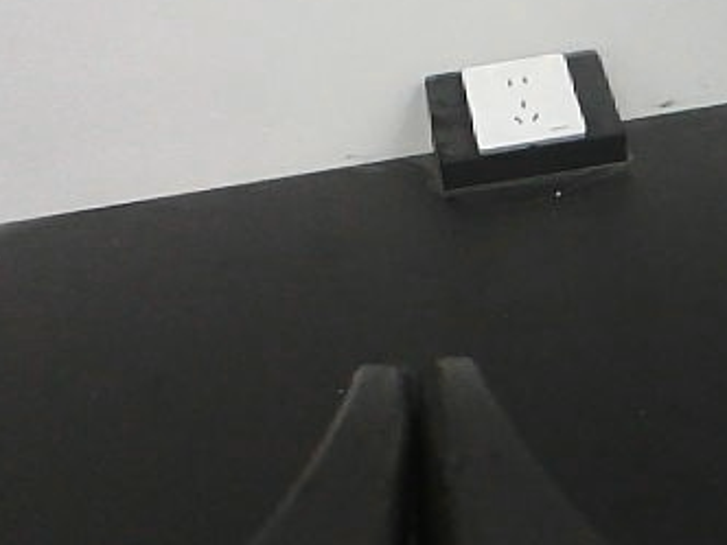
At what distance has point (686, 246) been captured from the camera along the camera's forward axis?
68.0 cm

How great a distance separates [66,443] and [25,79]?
1.225 feet

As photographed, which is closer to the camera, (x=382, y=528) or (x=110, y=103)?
(x=382, y=528)

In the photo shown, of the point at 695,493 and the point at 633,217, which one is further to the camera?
the point at 633,217

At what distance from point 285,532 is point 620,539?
40.5cm

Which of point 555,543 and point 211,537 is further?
point 211,537

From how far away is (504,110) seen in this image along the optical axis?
0.826 meters

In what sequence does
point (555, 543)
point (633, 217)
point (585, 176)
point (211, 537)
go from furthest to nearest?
point (585, 176)
point (633, 217)
point (211, 537)
point (555, 543)

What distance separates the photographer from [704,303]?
2.023ft

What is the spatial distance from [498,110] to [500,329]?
255 millimetres

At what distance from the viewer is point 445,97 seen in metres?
0.845

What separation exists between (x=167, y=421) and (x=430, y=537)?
0.518m

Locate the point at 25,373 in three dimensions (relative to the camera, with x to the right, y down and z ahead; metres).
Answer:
(-0.206, 0.060, 0.681)

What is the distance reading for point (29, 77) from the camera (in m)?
0.863

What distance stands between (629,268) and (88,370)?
0.337m

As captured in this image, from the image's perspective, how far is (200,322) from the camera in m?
0.702

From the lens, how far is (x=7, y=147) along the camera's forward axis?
2.917ft

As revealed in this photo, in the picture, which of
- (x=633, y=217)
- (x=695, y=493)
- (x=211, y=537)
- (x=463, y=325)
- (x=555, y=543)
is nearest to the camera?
(x=555, y=543)

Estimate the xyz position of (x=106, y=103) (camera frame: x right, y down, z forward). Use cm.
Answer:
(-20.8, -13.7, 87.5)

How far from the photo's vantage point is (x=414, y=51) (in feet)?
2.834

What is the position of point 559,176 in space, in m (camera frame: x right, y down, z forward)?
(0.150, -0.073, 0.809)

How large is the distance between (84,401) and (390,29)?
1.279 ft

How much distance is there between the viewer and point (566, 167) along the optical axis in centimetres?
81.4
